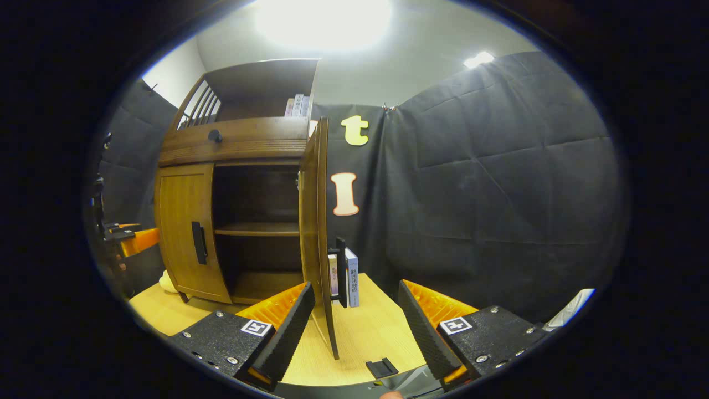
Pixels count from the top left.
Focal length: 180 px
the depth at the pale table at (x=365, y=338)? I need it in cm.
40.2 cm.
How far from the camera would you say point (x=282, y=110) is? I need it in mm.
734 mm.
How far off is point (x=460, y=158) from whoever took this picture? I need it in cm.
64.3 cm.
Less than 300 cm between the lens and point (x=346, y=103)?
Yes.
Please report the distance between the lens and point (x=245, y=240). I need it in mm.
766 mm.
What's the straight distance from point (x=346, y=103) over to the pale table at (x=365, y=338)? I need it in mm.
1728 mm.
